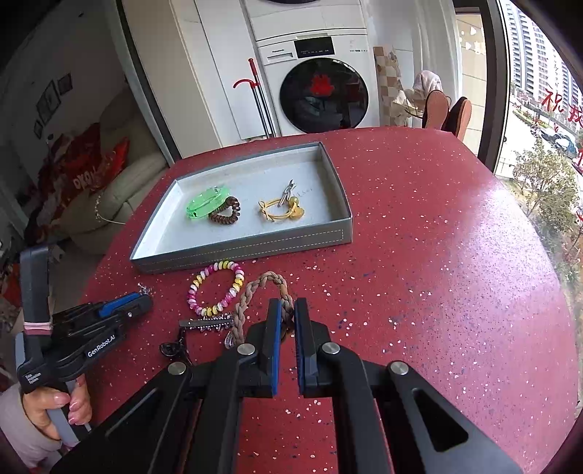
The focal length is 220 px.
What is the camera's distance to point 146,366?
18.8cm

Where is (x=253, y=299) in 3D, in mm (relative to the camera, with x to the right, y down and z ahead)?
(-33, 51, 223)

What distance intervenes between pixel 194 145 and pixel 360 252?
1.133 metres

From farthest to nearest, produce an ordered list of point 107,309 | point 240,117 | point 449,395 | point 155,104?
point 240,117, point 155,104, point 107,309, point 449,395

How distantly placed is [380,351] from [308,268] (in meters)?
0.111

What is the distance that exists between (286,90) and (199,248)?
1176 millimetres

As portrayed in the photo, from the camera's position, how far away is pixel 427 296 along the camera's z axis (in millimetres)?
179

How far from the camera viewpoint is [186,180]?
39.9 cm

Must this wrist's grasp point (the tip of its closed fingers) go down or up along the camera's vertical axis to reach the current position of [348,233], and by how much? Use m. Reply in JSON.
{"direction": "up", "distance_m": 0.052}

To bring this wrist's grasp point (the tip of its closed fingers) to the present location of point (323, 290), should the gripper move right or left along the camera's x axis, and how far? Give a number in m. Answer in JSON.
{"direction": "right", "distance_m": 0.035}

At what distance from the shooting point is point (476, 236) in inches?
7.96

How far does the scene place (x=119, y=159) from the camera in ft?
3.597

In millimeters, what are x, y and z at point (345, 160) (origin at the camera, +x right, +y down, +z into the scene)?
(106, -156, 364)

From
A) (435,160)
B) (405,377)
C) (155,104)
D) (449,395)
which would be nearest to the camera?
(405,377)

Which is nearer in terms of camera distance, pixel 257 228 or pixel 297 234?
pixel 297 234

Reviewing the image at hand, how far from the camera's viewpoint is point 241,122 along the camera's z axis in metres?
1.218

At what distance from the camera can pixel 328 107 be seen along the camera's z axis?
3.487 feet

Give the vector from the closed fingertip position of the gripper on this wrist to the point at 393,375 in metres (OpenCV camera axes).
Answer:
(0.033, 0.003, -0.072)

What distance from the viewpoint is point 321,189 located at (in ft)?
1.027

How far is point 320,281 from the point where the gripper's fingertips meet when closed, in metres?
0.096

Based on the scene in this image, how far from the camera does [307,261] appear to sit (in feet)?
0.787

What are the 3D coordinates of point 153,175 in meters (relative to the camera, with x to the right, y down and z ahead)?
(-0.736, -0.408, 1.050)

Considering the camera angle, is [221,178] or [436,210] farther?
[221,178]

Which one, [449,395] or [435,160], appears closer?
[449,395]

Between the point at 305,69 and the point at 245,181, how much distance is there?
100.3 cm

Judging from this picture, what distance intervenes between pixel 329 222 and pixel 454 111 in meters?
0.918

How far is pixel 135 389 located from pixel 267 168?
1.296 ft
